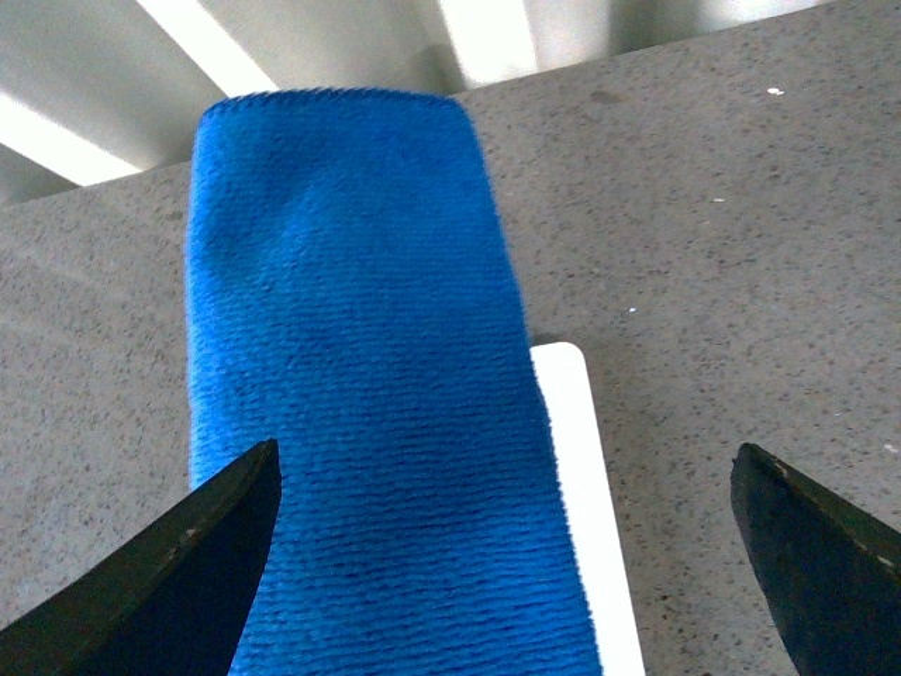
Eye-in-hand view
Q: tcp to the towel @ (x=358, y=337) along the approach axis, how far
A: 45 mm.
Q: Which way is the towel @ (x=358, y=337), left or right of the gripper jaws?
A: Left.
